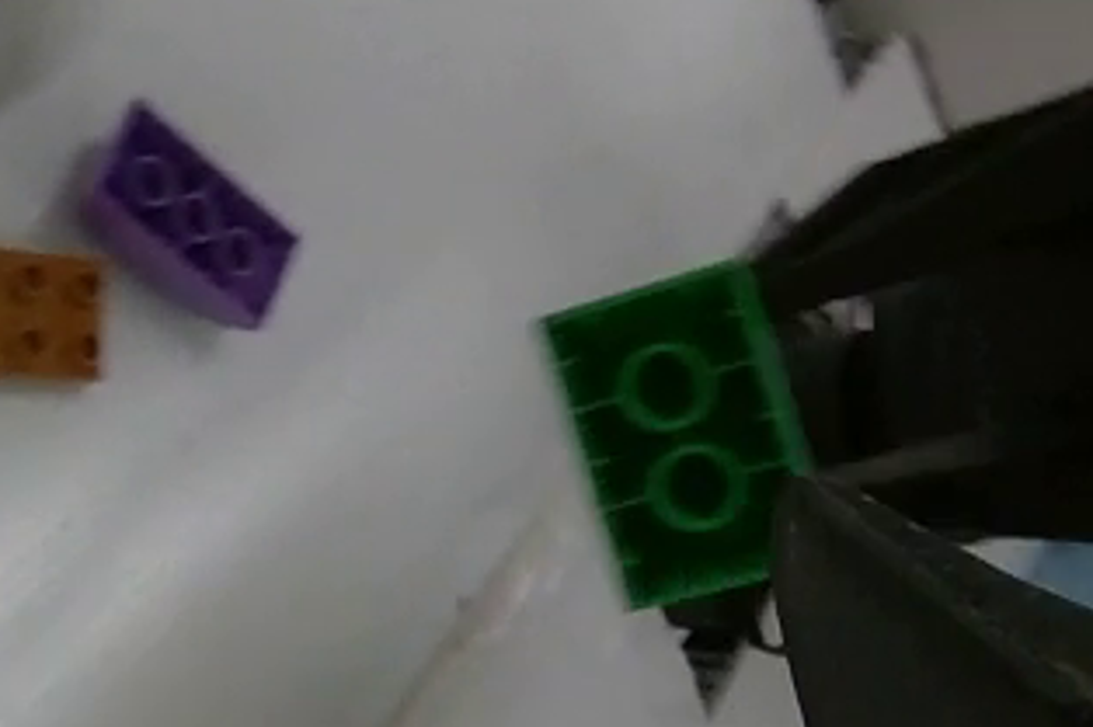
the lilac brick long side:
6.2cm
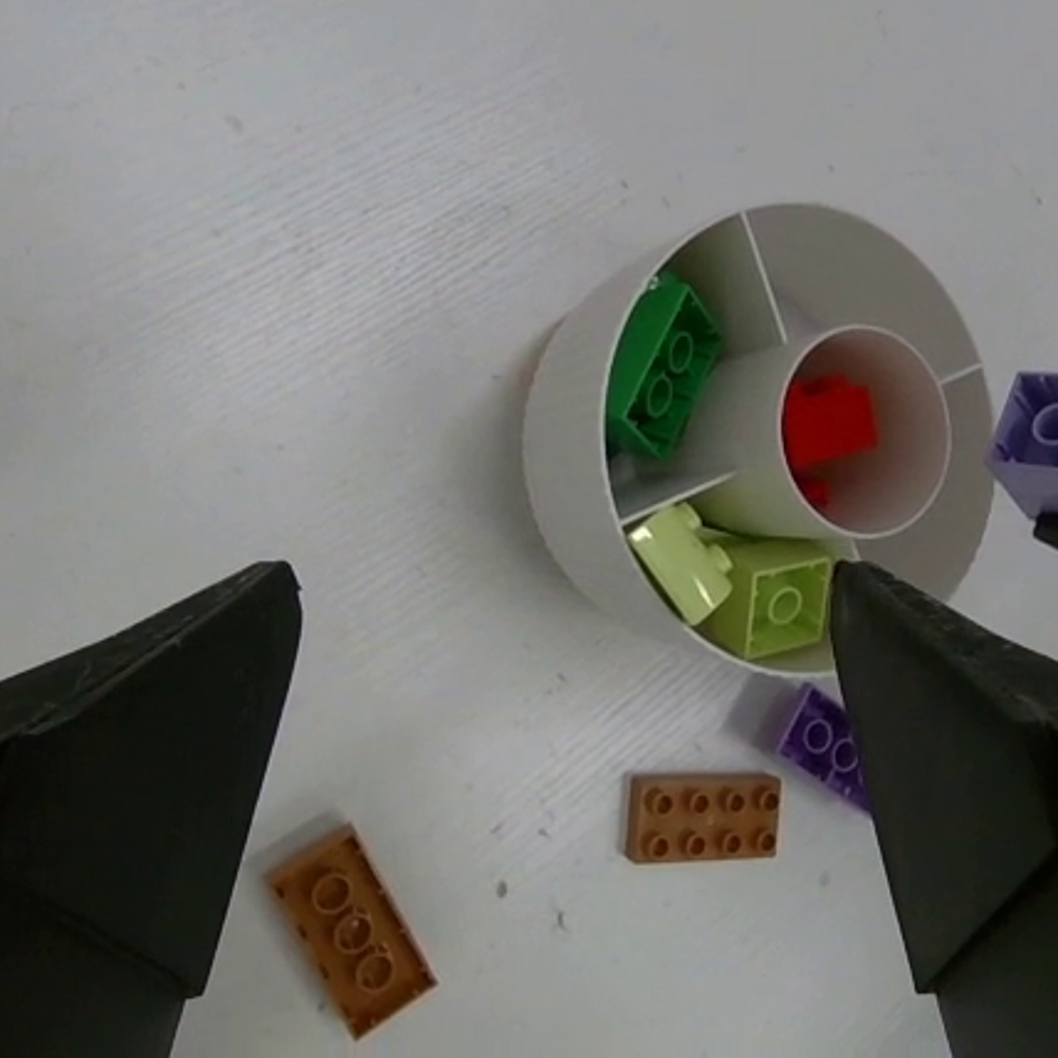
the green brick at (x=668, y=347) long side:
5.3cm
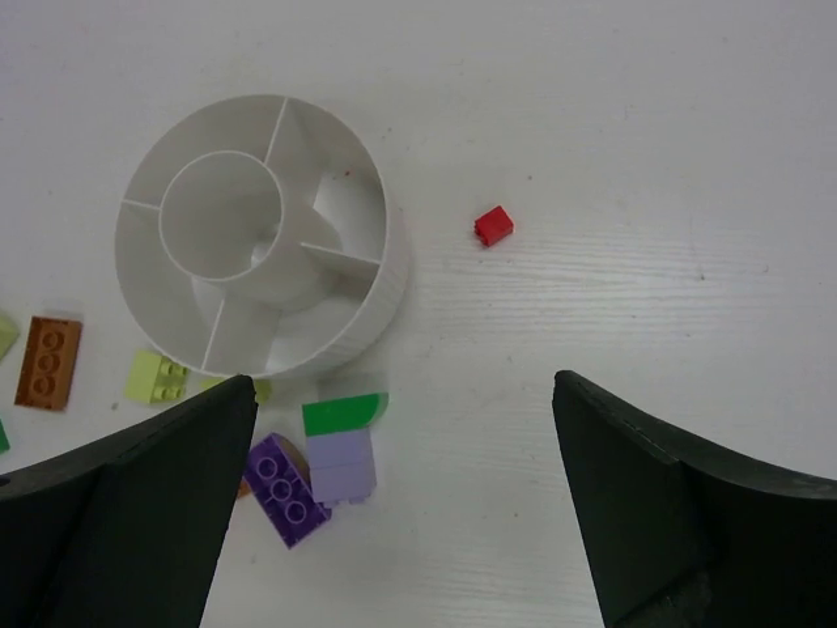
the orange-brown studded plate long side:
6.3cm
